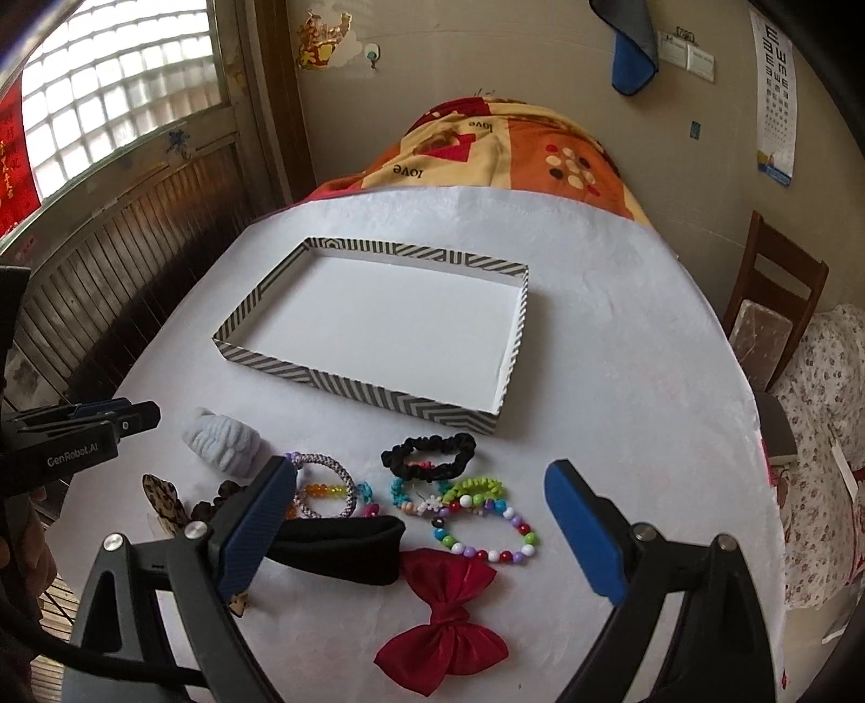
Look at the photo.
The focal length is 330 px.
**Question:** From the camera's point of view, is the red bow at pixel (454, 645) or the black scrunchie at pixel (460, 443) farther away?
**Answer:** black scrunchie

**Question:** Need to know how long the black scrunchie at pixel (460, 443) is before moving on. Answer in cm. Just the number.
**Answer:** 7.2

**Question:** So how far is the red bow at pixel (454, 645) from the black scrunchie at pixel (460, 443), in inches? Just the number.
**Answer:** 6.3

